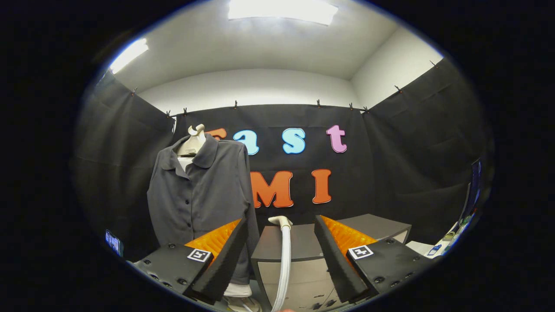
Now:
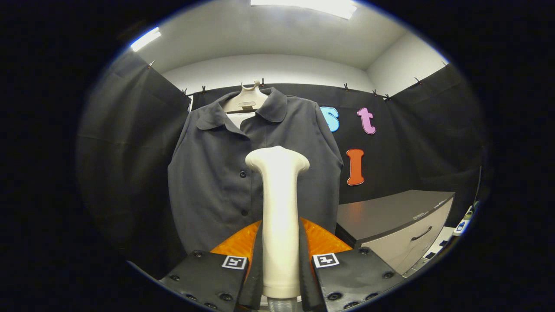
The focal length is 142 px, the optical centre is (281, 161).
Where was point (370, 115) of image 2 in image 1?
[341, 132]
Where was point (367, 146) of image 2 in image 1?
[335, 165]
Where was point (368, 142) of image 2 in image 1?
[337, 161]
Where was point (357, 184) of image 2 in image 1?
[323, 202]
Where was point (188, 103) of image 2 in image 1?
[172, 124]
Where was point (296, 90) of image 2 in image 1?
[266, 111]
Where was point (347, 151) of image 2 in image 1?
[313, 172]
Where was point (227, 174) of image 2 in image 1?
[179, 201]
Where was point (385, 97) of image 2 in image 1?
[362, 110]
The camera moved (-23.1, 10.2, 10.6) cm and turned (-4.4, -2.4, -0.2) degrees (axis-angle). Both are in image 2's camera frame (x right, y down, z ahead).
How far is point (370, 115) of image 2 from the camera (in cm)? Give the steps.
In image 1: (341, 132)
Lens distortion: too large to triangulate
Estimated depth ≈ 115.9 cm
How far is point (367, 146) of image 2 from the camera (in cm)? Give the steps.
In image 1: (335, 165)
Lens distortion: too large to triangulate
Estimated depth ≈ 109.2 cm
